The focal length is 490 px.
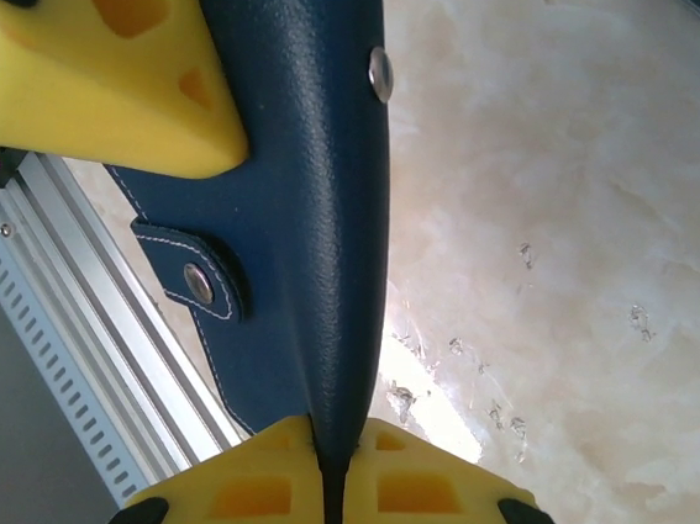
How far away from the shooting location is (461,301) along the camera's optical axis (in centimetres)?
23.3

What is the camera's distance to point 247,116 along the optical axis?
0.225 feet

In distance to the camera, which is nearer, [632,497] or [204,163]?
[204,163]

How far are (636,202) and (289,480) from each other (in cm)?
19.0

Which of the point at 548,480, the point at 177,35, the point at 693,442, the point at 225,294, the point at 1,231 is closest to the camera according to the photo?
the point at 177,35

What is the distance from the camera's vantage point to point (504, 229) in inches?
8.71

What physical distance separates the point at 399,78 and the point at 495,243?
9.0cm

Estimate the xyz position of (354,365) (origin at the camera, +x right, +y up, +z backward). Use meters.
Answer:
(0.001, -0.015, -0.073)

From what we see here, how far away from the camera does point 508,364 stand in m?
0.228

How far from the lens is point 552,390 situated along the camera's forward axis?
0.728 ft

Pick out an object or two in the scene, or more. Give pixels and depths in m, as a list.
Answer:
- card holder (296, 147): 0.062 m

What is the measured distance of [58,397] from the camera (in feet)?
1.156

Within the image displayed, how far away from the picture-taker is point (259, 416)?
0.120 m

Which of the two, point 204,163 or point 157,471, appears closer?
point 204,163

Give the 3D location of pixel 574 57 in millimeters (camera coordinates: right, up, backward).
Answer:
(93, 85, -202)

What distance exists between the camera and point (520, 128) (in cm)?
21.4

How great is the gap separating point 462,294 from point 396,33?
126 mm

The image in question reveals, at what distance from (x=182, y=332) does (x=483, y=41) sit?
0.233 m
